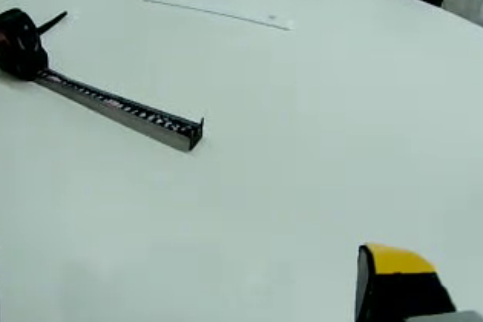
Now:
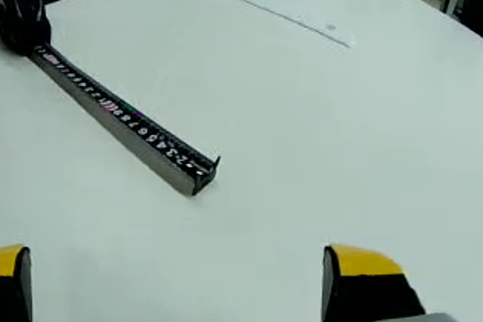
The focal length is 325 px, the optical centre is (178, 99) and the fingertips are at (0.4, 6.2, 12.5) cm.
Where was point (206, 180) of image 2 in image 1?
[198, 137]
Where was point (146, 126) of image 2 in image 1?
[144, 111]
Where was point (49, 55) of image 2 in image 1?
[52, 77]
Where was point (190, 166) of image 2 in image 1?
[184, 130]
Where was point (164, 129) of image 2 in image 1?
[158, 110]
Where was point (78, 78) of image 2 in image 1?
[82, 89]
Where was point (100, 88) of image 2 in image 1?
[101, 92]
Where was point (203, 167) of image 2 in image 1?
[193, 129]
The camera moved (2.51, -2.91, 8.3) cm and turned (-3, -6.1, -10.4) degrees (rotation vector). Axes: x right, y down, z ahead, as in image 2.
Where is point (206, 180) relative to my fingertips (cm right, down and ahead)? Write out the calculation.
Same point in image 1: (198, 137)
Lens distortion: small
Corrected for the turn = (198, 137) rotated by (3, 6.1, 10.4) degrees = (227, 126)
Parallax in y = 126 - 180 = -54 px
Pixels from centre = 126 - 99 = 27 px
Depth = (focal length * move down - pixels from centre * move ahead) / parallax = (325 * (-2.91) - 27 * 8.3) / (-54) = (-945.75 - 224.1) / (-54) = -1169.85 / (-54) = 21.7 cm
Right of the camera = (x - centre x) * depth / focal length = (206 - 178) * 21.7 / 325 = 1.9 cm
Down from the camera = (y - centre y) * depth / focal length = (180 - 99) * 21.7 / 325 = 5.4 cm
From the fingertips = (right, down, depth) - fingertips = (1.9, 5.4, 21.7) - (0.4, 6.2, 12.5) = (1.5, -0.8, 9.2) cm
Is that point where the fingertips would close? no
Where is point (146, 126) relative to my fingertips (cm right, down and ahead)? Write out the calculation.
Same point in image 1: (144, 111)
Lens distortion: small
Corrected for the turn = (144, 111) rotated by (3, 6.1, 10.4) degrees = (178, 91)
Parallax in y = 91 - 126 = -35 px
Pixels from centre = 91 - 99 = -8 px
Depth = (focal length * move down - pixels from centre * move ahead) / parallax = (325 * (-2.91) - (-8) * 8.3) / (-35) = (-945.75 - (-66.4)) / (-35) = -879.35 / (-35) = 25.1 cm
Right of the camera = (x - centre x) * depth / focal length = (146 - 178) * 25.1 / 325 = -2.5 cm
Down from the camera = (y - centre y) * depth / focal length = (126 - 99) * 25.1 / 325 = 2.1 cm
From the fingertips = (right, down, depth) - fingertips = (-2.5, 2.1, 25.1) - (0.4, 6.2, 12.5) = (-2.9, -4.1, 12.6) cm
Is that point where the fingertips would close? no
